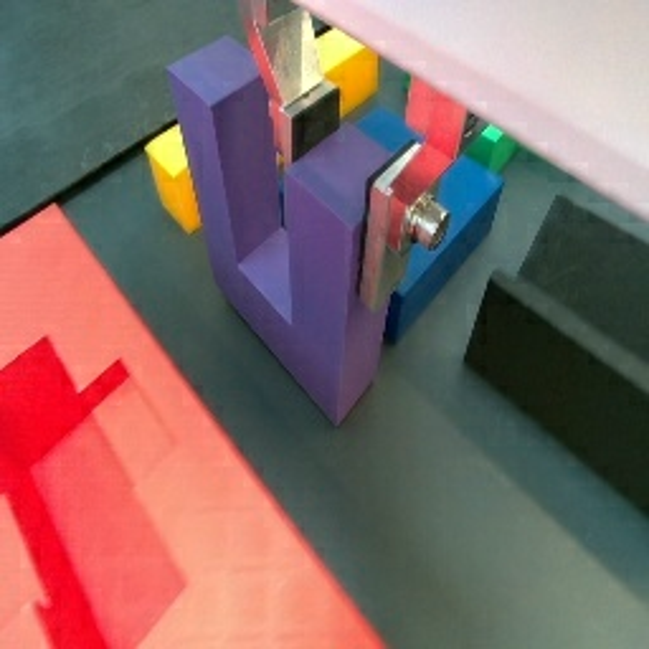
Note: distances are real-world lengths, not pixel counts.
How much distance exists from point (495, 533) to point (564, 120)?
0.15m

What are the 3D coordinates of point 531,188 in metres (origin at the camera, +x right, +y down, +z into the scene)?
(0.153, -0.074, 0.282)

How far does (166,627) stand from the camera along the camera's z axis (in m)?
0.11

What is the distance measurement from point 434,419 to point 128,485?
0.15 m

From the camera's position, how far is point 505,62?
0.202 feet

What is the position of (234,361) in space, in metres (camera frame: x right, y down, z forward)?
(-0.046, 0.014, 0.220)

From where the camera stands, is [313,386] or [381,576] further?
[313,386]

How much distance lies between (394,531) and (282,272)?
108mm

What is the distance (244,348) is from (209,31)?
0.24 meters

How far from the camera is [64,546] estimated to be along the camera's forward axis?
16.5 cm

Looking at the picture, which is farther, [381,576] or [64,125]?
[64,125]

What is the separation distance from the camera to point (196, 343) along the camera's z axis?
0.23 meters

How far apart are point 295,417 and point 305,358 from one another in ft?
0.08

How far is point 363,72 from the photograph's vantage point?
1.090 feet

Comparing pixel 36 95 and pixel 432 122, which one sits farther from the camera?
pixel 36 95

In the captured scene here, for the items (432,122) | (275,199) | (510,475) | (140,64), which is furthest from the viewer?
(140,64)

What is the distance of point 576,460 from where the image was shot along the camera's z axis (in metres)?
0.18

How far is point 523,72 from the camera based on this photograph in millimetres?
60

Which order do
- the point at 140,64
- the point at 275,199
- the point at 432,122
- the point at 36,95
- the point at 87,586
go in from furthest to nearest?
1. the point at 140,64
2. the point at 36,95
3. the point at 275,199
4. the point at 87,586
5. the point at 432,122

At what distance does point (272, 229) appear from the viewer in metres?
0.22

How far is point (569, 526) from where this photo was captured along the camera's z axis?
0.17m

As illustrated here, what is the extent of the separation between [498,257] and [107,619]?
25.0cm

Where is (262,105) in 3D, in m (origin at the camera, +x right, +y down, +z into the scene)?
(-0.024, -0.074, 0.176)
